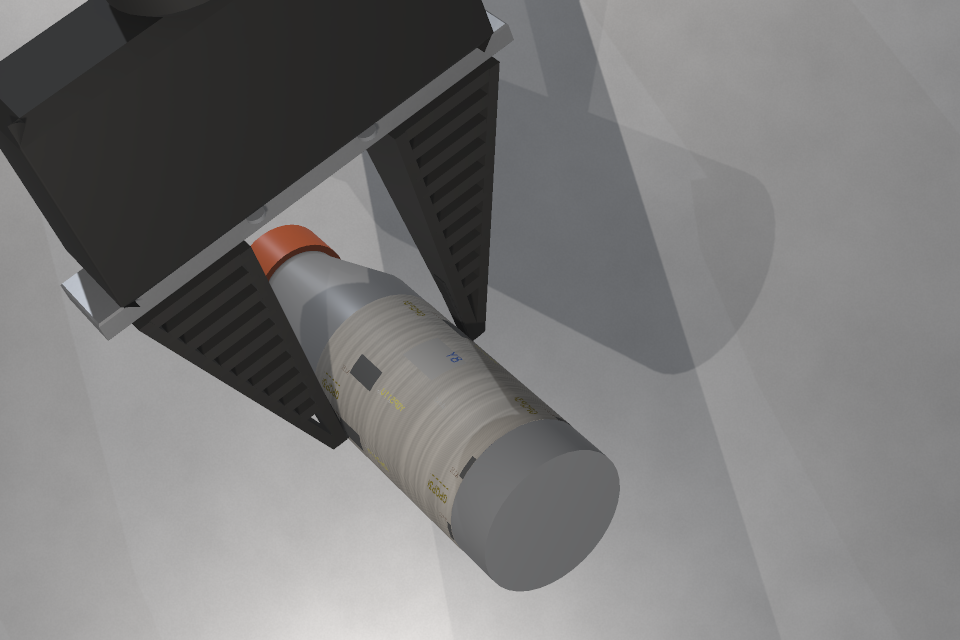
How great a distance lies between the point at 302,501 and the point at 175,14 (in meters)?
0.358

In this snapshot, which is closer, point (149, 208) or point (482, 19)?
point (149, 208)

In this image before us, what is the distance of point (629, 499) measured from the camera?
0.767 metres

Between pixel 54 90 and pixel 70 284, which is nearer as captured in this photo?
pixel 54 90

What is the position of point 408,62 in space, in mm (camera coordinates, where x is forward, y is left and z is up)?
(481, 17, 61)

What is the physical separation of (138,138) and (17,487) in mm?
355

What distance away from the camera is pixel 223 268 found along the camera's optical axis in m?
0.481

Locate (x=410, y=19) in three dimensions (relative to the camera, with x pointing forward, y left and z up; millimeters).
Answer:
(475, 16, 71)

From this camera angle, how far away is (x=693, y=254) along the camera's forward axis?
78.0cm

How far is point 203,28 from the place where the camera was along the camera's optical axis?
44.2 cm

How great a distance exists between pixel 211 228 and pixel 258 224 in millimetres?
17

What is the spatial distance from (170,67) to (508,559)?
0.154 meters

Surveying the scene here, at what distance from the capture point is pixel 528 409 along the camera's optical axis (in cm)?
51.7

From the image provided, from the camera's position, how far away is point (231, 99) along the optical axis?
456 mm

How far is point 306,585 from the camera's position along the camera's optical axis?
76.3cm

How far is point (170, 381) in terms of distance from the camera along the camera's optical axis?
0.775m
